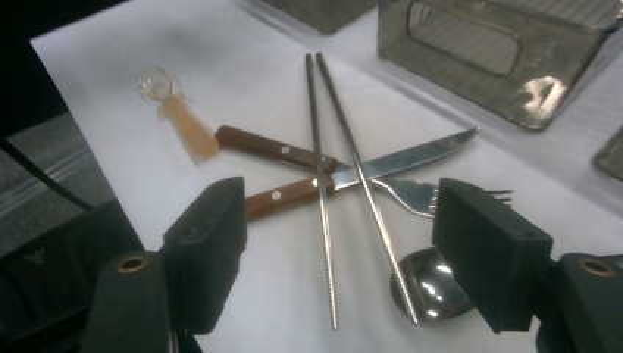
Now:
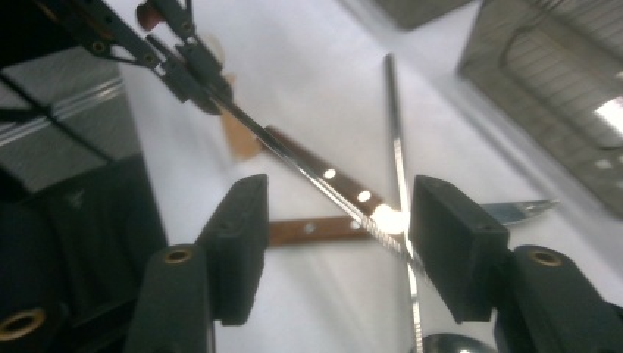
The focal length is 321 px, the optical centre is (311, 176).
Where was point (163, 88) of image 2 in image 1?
[117, 118]
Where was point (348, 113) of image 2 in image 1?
[294, 104]
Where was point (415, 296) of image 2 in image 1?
[384, 231]
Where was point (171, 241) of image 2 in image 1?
[145, 243]
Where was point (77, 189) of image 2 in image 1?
[35, 246]
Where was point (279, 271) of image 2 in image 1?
[256, 241]
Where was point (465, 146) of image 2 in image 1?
[398, 107]
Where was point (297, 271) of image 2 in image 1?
[273, 237]
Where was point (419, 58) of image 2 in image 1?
[345, 51]
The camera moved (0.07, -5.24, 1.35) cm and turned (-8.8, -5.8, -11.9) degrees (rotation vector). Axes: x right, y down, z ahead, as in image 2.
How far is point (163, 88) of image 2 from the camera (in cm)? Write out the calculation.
In image 1: (117, 118)
Lens distortion: small
With the camera's turn undone = (117, 118) rotated by (8.8, 5.8, 11.9) degrees = (171, 34)
Shift in y = 34 − 88 = -54 px
Pixels from centre = 34 − 176 = -142 px
Depth = (focal length × move down − pixels from centre × move ahead) / shift = (321 × (-5.24) − (-142) × 1.35) / (-54) = (-1682.04 − (-191.7)) / (-54) = -1490.34 / (-54) = 27.6 cm
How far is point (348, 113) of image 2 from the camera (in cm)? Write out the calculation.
In image 1: (294, 104)
Lens distortion: small
With the camera's turn undone = (294, 104) rotated by (8.8, 5.8, 11.9) degrees = (348, 51)
Shift in y = 51 − 113 = -62 px
Pixels from centre = 51 − 176 = -125 px
Depth = (focal length × move down − pixels from centre × move ahead) / shift = (321 × (-5.24) − (-125) × 1.35) / (-62) = (-1682.04 − (-168.75)) / (-62) = -1513.29 / (-62) = 24.4 cm
